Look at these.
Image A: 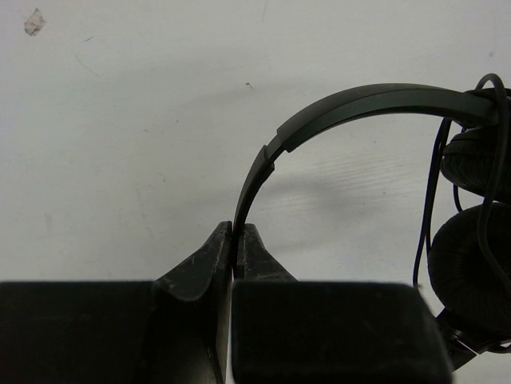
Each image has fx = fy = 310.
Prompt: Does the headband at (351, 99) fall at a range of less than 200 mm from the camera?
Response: Yes.

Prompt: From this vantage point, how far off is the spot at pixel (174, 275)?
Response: 85 mm.

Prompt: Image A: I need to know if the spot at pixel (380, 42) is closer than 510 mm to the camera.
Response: Yes.

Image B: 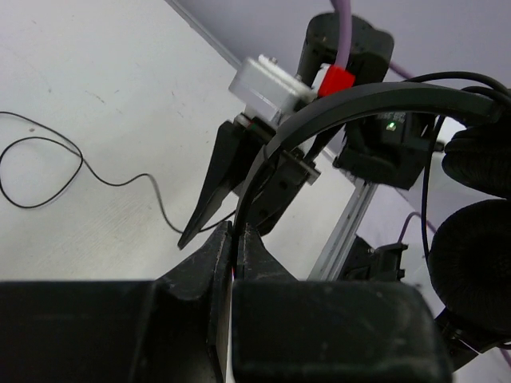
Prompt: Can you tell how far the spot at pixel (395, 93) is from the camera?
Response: 103 mm.

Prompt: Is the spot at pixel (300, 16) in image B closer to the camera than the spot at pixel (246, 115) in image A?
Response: No.

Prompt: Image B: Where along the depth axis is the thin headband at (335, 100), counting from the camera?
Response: 108 mm.

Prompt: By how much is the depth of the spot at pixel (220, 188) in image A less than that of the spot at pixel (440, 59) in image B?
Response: 190 mm.

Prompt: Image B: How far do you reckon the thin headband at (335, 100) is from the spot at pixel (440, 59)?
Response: 558 mm.

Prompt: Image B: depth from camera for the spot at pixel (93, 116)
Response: 491 mm.

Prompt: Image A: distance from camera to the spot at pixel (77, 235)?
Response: 349 mm.

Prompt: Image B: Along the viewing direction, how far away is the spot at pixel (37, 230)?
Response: 403 mm.

